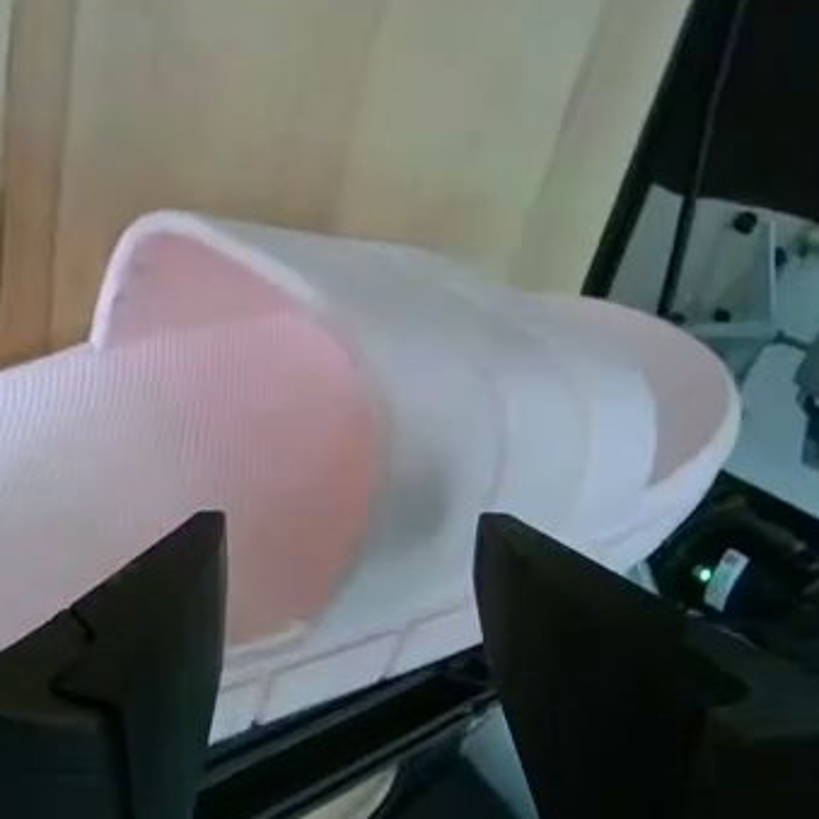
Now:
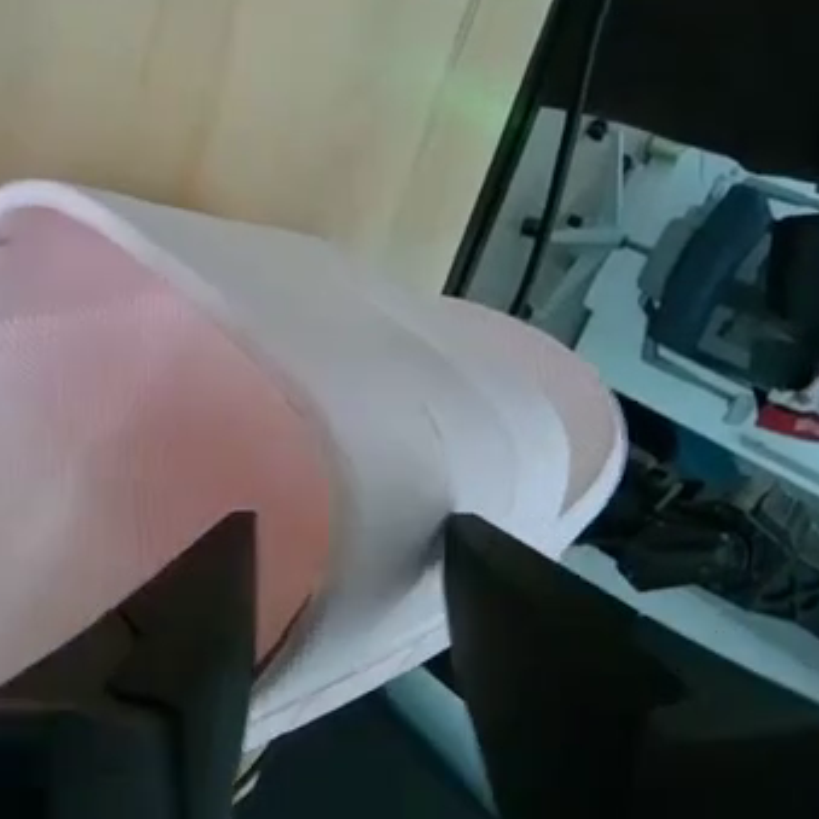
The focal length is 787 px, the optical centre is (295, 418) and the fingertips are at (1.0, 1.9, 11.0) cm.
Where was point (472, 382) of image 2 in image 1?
[557, 355]
